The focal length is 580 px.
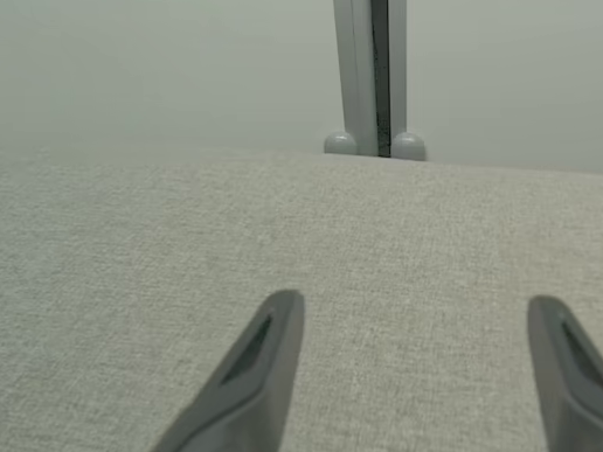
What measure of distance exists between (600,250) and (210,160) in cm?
23.8

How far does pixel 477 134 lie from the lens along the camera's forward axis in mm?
613

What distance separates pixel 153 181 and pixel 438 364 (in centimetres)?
21.1

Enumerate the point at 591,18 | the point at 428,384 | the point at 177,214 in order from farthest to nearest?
1. the point at 591,18
2. the point at 177,214
3. the point at 428,384

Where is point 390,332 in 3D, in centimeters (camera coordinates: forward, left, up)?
(21.0, -3.3, -3.9)

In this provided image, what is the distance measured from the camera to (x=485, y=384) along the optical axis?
0.18m

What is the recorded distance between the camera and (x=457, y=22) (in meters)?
0.56

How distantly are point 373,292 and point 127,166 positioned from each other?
20.3cm

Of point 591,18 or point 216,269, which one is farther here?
point 591,18

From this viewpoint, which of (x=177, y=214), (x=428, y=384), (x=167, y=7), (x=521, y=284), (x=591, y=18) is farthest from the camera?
(x=167, y=7)

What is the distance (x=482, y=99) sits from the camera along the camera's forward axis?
590 mm

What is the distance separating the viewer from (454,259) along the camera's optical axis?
0.24m

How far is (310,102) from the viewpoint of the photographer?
645mm

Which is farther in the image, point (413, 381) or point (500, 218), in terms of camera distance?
point (500, 218)

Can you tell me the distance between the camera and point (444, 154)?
63.7 cm

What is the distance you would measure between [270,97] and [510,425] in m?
0.54

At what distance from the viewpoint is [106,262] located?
271 mm

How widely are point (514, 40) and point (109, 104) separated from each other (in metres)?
0.46

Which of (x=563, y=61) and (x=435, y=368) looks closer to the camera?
(x=435, y=368)

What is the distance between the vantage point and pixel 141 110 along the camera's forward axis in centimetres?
71.4

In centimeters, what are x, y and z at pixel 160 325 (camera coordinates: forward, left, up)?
(23.0, 5.2, -3.8)

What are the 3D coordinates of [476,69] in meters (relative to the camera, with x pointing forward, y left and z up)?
(0.577, -0.176, 0.160)

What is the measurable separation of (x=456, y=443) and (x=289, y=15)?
1.710 feet
